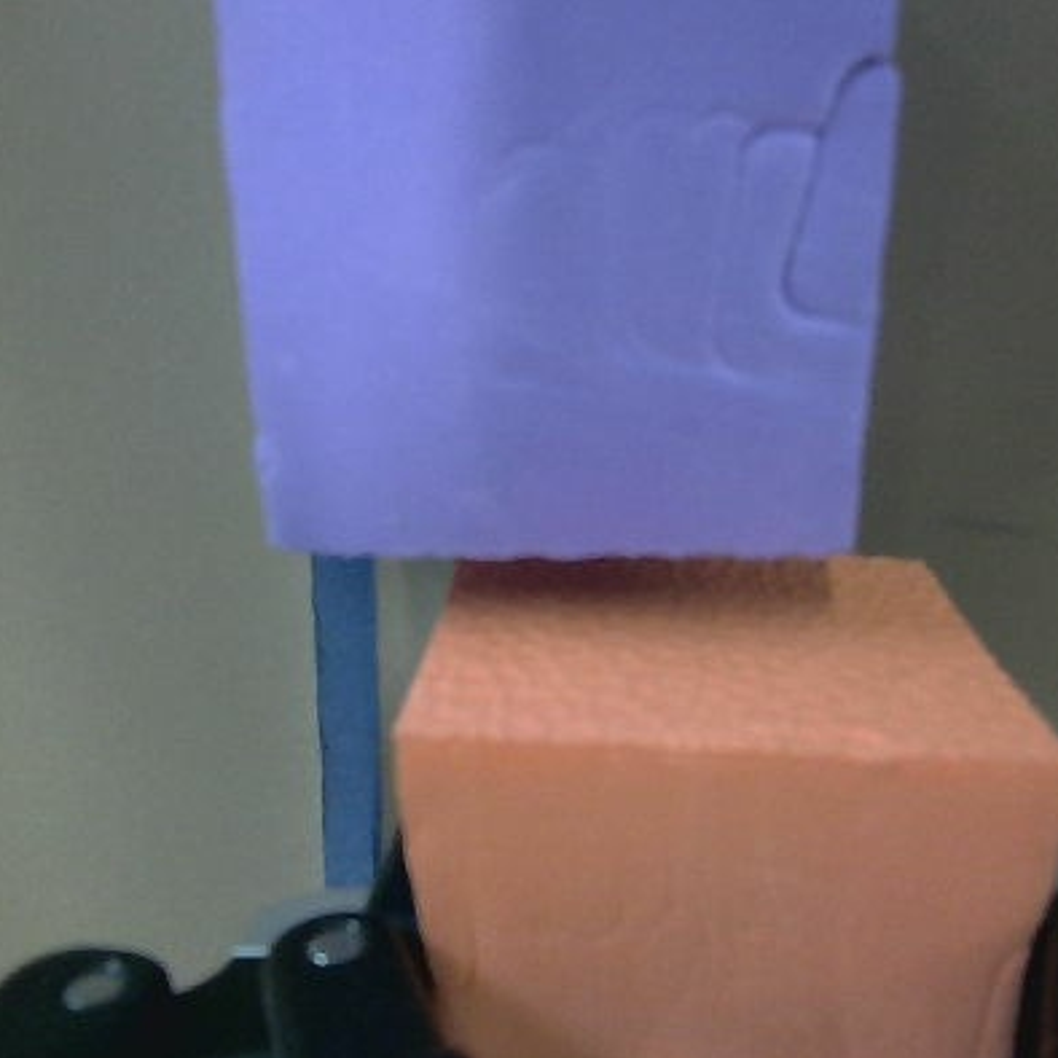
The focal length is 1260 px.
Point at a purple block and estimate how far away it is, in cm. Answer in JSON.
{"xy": [562, 122], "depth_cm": 10.9}
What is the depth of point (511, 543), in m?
0.12
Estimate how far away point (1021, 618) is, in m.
0.19
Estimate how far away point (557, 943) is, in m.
0.11
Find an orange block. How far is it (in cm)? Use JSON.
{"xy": [734, 809], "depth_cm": 10.4}
